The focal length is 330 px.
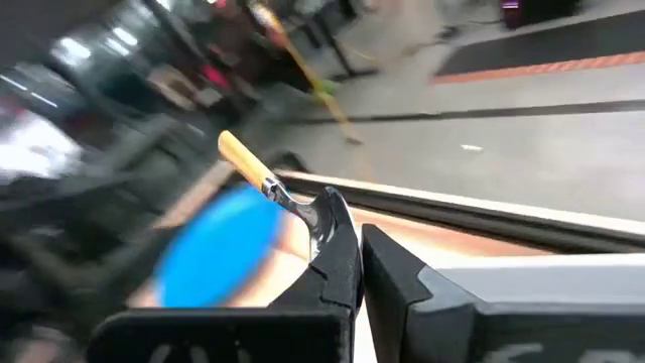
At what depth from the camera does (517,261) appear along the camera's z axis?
0.835 feet

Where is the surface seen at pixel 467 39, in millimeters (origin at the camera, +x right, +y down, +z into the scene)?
(1121, -1144, 2632)

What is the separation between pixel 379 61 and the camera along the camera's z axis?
3300 millimetres

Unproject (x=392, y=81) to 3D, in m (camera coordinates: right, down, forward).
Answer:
(0.545, -0.851, 2.781)

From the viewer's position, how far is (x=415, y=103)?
231.1cm

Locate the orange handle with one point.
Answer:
(247, 157)

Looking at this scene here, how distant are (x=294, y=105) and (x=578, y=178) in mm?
2876

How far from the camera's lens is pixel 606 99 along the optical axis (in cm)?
147.0

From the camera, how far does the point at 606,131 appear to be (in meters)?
1.35

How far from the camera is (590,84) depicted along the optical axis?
1586 mm

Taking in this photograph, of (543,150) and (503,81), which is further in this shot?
(503,81)

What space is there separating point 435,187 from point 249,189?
1.23 metres

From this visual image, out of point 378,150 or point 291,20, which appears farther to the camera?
point 291,20

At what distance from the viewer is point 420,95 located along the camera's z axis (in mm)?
2360

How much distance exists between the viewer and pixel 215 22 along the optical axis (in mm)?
2020

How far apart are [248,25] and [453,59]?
1528 millimetres

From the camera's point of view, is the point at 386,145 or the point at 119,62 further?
the point at 119,62

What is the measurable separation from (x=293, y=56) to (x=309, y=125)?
0.65 m
